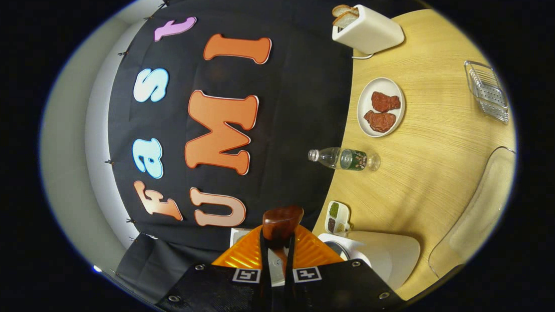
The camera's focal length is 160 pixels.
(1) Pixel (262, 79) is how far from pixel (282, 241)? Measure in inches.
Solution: Estimated: 23.9 in.
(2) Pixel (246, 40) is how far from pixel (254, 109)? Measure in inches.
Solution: Estimated: 13.9 in.
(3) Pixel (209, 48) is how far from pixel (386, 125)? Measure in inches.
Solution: Estimated: 28.6 in.
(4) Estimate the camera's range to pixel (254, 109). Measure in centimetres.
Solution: Pixel (254, 109) sits about 58.8 cm away.
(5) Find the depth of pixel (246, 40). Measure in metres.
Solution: Looks like 0.481 m.
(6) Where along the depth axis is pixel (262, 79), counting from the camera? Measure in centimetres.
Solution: Estimated at 55.2 cm.
